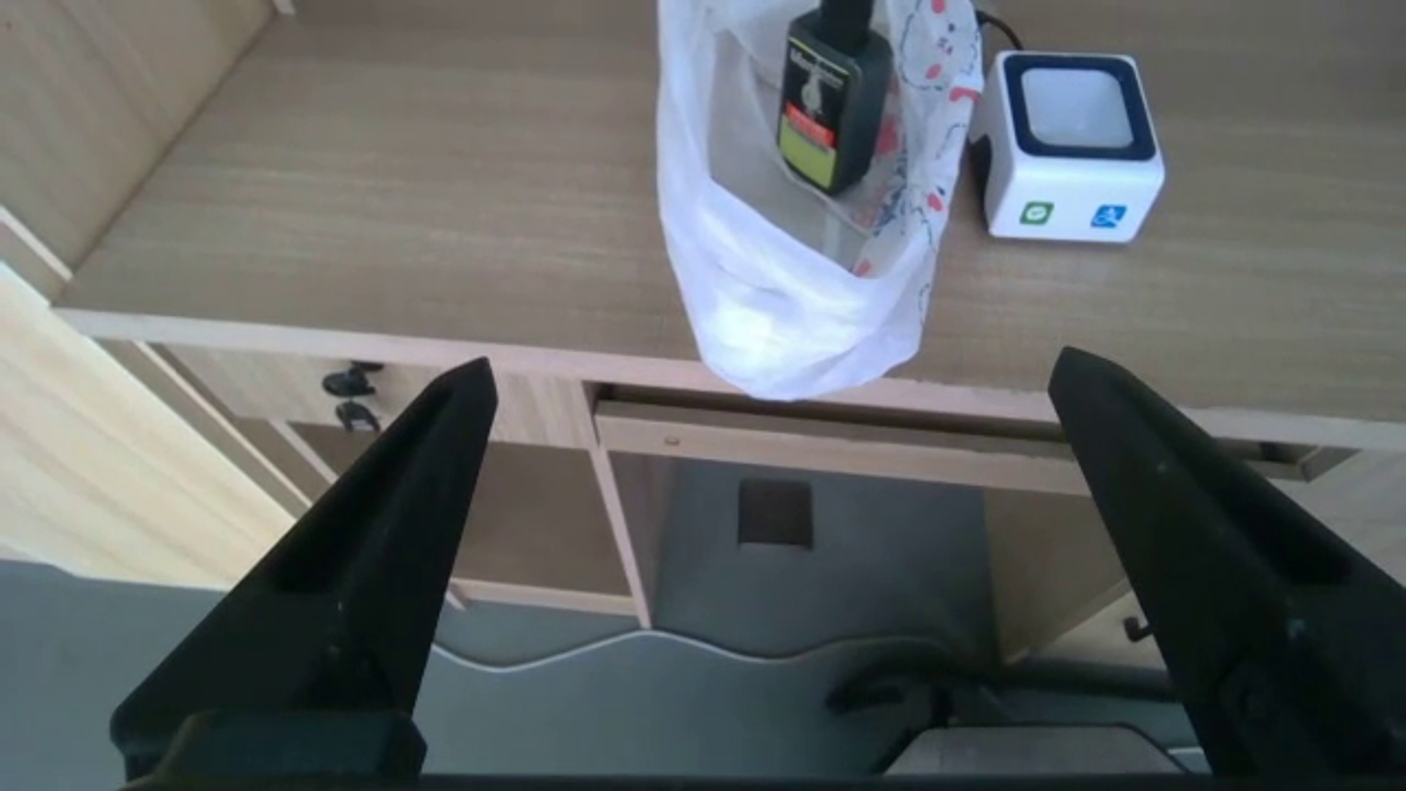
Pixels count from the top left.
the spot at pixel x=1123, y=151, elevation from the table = 5.8 centimetres
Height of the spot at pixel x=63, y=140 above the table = 5.0 centimetres
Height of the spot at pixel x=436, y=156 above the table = 0.0 centimetres
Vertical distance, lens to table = 33.9 centimetres
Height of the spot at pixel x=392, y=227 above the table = 0.0 centimetres
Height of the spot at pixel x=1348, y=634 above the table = 26.6 centimetres
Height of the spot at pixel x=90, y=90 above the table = 5.7 centimetres
